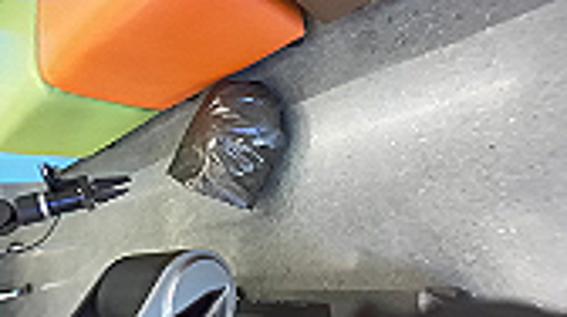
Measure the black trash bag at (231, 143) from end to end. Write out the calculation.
Actual size ≈ 29.5 cm
Opposite edges: (206, 195), (261, 86)
Size in the image = √((261 − 206)² + (195 − 86)²) = 122 px
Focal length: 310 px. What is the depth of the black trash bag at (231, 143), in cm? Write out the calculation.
Depth = focal length × actual size / size in the image = 310 × 29.5 / 122 = 75.0 cm
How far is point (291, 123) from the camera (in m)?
0.828
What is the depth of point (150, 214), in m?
1.204
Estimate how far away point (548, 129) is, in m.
0.522
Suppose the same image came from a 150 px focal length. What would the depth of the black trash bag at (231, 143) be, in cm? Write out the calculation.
Depth = focal length × actual size / size in the image = 150 × 29.5 / 122 = 36.3 cm
